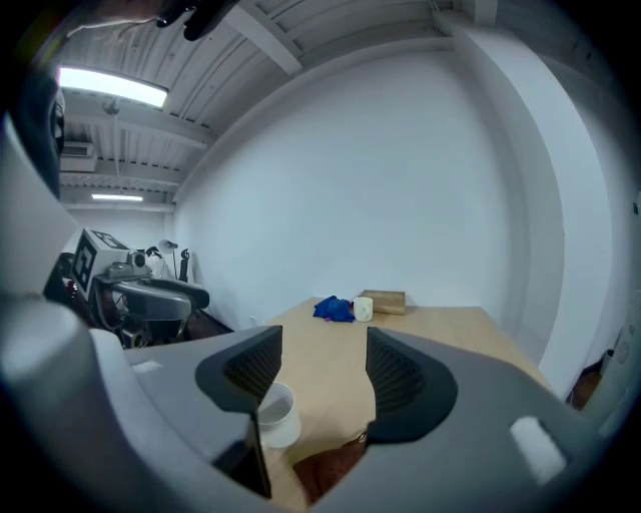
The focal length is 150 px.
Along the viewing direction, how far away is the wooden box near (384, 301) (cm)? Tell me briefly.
Approximately 66.2 centimeters.
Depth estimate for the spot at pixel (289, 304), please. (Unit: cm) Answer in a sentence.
The spot at pixel (289, 304) sits about 115.2 centimeters away.
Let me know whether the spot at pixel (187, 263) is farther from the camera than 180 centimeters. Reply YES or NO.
YES
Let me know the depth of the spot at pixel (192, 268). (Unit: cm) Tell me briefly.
Estimated at 235.2 centimeters.
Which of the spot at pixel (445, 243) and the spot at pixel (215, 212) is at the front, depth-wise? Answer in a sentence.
The spot at pixel (445, 243) is closer.
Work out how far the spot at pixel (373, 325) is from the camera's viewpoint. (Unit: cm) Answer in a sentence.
It's 57.8 centimeters away.
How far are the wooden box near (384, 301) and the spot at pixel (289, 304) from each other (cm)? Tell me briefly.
Just about 75.5 centimeters.
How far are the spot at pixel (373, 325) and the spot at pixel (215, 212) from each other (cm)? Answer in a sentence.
They're about 212.5 centimeters apart.
